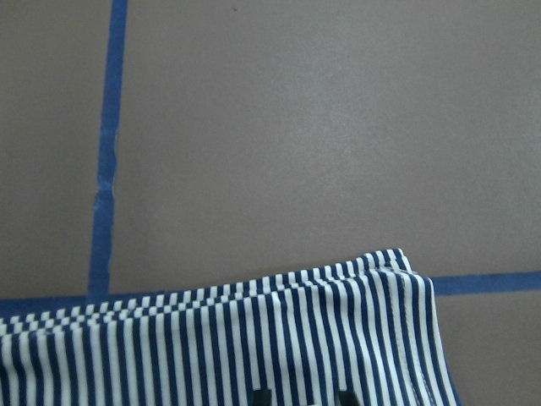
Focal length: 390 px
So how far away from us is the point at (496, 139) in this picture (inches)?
approx. 9.4 inches
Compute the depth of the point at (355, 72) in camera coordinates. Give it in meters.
approx. 0.249 meters
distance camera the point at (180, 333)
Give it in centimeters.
approx. 17.3 centimeters
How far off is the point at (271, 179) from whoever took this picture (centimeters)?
approx. 21.6 centimeters
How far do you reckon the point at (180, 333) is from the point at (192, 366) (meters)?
approx. 0.015 meters
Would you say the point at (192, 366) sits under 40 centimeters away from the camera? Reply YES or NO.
YES
